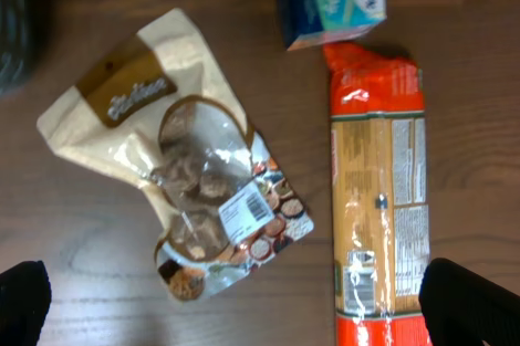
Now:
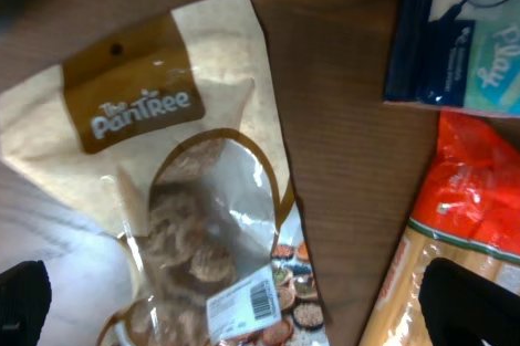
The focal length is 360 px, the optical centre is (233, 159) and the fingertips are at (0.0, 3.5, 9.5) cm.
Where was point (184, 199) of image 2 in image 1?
[182, 146]
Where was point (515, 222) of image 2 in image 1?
[386, 92]
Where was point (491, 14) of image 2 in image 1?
out of view
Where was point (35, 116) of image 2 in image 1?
[70, 119]
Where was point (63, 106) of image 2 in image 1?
[87, 106]
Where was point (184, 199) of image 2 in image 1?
[181, 146]
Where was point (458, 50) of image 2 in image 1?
out of view
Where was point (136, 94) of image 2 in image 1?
[131, 88]
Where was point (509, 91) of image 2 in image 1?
[345, 13]
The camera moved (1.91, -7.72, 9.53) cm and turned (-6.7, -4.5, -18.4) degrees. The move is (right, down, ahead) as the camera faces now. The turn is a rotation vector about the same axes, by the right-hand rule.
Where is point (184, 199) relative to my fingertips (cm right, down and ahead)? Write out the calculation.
Same point in image 1: (182, 146)
Lens distortion: small
Without the rotation = (182, 146) rotated by (6.7, 4.5, 18.4) degrees = (223, 93)
Parallax in y = 93 - 199 = -106 px
Pixels from centre = 93 - 159 = -66 px
Depth = (focal length * move down - pixels from centre * move ahead) / parallax = (360 * (-7.72) - (-66) * 9.53) / (-106) = (-2779.2 - (-628.98)) / (-106) = -2150.22 / (-106) = 20.3 cm
Right of the camera = (x - centre x) * depth / focal length = (184 - 233) * 20.3 / 360 = -2.8 cm
Down from the camera = (y - centre y) * depth / focal length = (199 - 159) * 20.3 / 360 = 2.3 cm
From the fingertips = (right, down, depth) - fingertips = (-2.8, 2.3, 20.3) - (0.0, 3.5, 9.5) = (-2.8, -1.2, 10.8) cm
Between the fingers? no
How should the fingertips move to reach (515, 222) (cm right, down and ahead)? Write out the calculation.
Same point in image 1: (386, 92)
Lens distortion: small
Without the rotation = (386, 92) rotated by (6.7, 4.5, 18.4) degrees = (445, 105)
Parallax in y = 105 - 222 = -117 px
Pixels from centre = 105 - 159 = -54 px
Depth = (focal length * move down - pixels from centre * move ahead) / parallax = (360 * (-7.72) - (-54) * 9.53) / (-117) = (-2779.2 - (-514.62)) / (-117) = -2264.58 / (-117) = 19.4 cm
Right of the camera ~ 15.4 cm
Down from the camera ~ 3.4 cm
From the fingertips = (right, down, depth) - fingertips = (15.4, 3.4, 19.4) - (0.0, 3.5, 9.5) = (15.4, -0.1, 9.9) cm
Between the fingers? no
